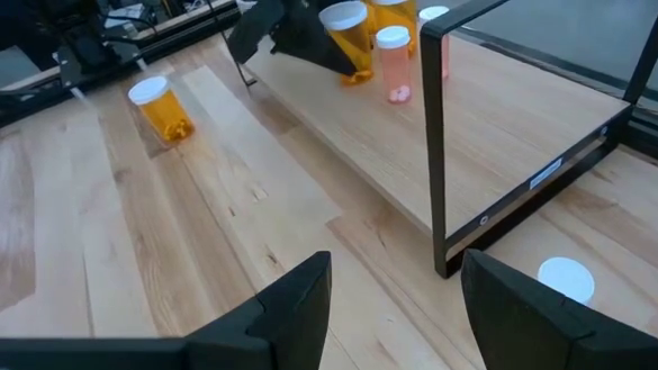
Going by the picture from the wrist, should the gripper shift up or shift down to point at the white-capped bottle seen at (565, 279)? Down
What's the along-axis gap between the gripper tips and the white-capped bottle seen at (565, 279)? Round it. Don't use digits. Seven centimetres
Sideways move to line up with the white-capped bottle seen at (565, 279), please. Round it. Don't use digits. Nine centimetres to the right
